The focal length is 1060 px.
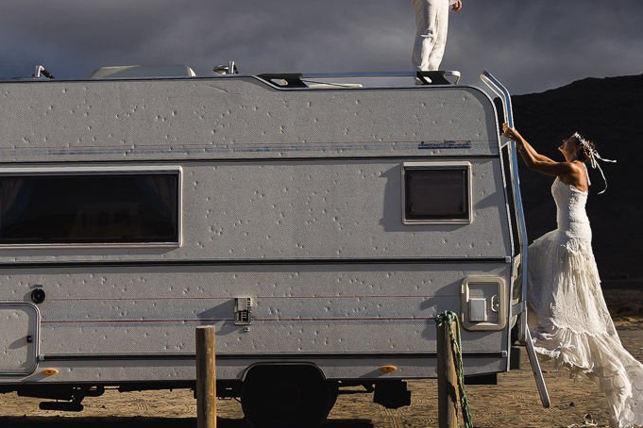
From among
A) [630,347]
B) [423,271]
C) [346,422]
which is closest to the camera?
[423,271]

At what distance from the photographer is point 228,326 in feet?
30.9

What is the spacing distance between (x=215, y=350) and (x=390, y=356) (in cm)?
154

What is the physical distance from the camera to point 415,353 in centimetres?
939

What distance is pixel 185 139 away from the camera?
9.53 meters

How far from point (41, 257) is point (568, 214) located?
472cm

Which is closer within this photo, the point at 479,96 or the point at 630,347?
the point at 479,96

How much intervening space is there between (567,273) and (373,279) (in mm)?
1711

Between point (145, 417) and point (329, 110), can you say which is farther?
point (145, 417)

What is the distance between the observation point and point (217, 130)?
954 centimetres

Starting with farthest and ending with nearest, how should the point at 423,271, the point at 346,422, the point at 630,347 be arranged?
the point at 630,347
the point at 346,422
the point at 423,271

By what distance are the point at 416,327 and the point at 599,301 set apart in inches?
64.5

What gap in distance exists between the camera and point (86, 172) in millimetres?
9467

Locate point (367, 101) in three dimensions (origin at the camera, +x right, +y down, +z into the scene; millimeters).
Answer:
(415, -1012, 9528)

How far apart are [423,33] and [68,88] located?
3.39 metres

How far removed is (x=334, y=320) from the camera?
9393 mm

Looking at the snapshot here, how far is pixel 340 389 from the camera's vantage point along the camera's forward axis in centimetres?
1048

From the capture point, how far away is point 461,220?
9354 mm

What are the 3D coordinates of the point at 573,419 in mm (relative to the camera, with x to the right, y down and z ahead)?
(2439, 1985, 10461)

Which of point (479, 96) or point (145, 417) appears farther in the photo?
point (145, 417)

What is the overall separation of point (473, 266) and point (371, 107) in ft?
5.49

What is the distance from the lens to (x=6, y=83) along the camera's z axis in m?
9.61

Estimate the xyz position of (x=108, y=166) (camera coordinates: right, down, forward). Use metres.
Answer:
(-1.91, -0.43, 9.49)
